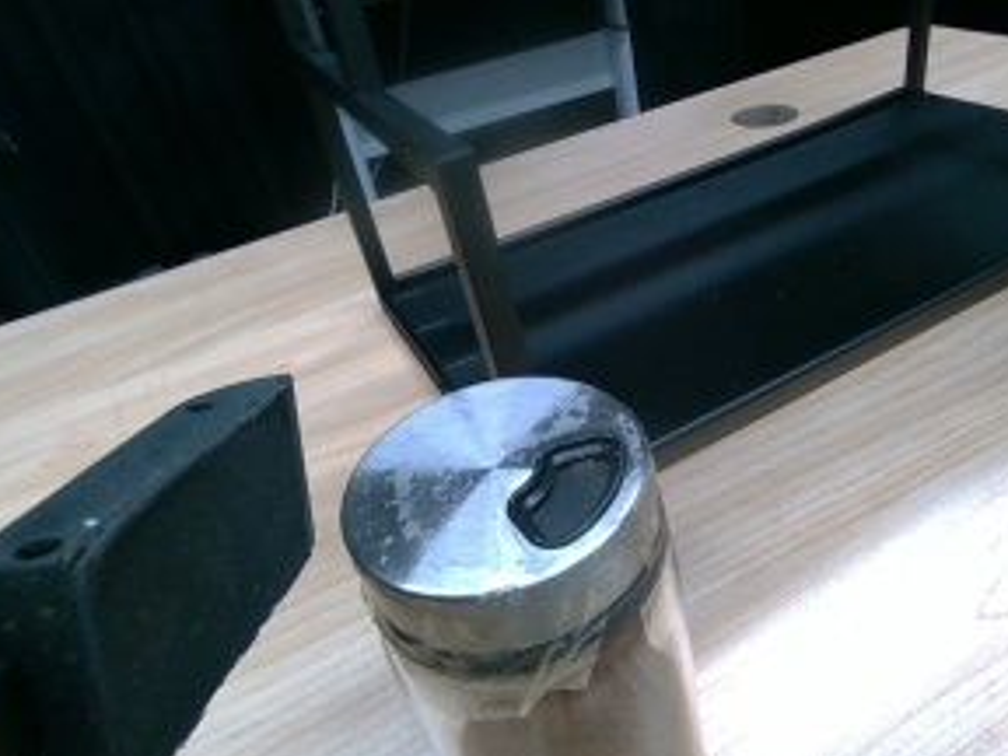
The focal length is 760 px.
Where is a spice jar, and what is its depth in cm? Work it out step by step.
Pixel: (505, 523)
Opposite edges: (379, 622), (674, 563)
Size in pixels = √((674 − 379)² + (622 − 563)²) = 301 px
Real size ≈ 4.7 cm
Distance from the camera = focal length × real size ÷ size in pixels = 760 × 4.7 ÷ 301 = 11.9 cm
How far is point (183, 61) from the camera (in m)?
1.736
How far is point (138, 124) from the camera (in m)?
1.751
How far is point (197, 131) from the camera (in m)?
1.811
